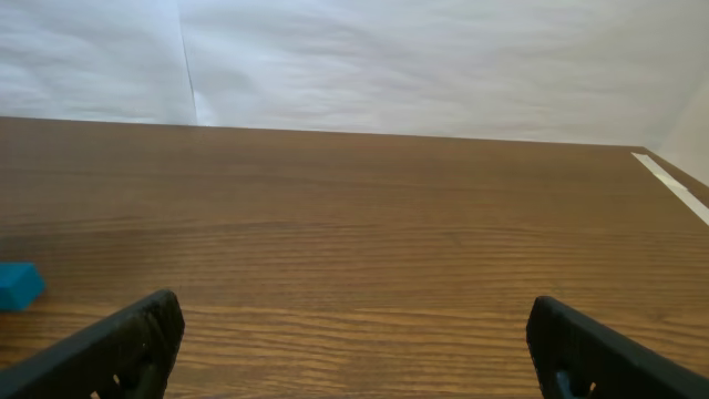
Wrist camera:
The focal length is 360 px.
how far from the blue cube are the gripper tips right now 32.1 cm
